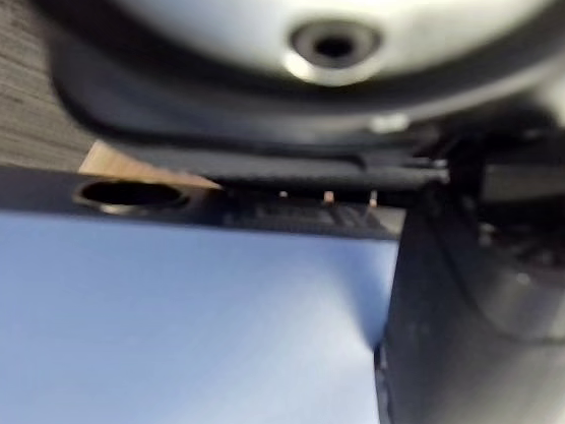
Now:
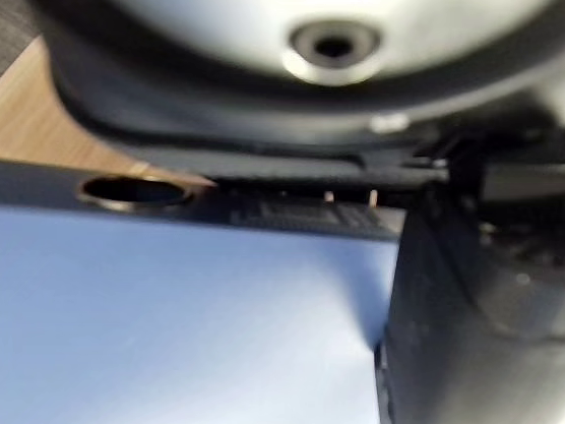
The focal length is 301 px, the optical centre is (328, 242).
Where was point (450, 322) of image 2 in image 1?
on the gripper
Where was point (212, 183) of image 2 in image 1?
on the gripper
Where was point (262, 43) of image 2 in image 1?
moved
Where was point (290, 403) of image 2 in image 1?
hidden
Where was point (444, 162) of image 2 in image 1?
on the gripper
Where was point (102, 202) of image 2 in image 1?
on the gripper
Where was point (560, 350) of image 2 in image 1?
on the gripper
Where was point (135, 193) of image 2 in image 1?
on the gripper
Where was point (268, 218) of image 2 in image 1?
on the gripper
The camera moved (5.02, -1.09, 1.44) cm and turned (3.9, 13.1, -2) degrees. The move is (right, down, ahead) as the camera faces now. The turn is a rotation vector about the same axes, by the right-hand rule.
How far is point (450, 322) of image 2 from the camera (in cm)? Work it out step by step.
In image 1: it moves with the camera, so can't triangulate
Depth by eye ≈ 5.8 cm
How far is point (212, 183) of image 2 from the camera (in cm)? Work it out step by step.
In image 1: it moves with the camera, so can't triangulate
Depth by eye ≈ 7.7 cm
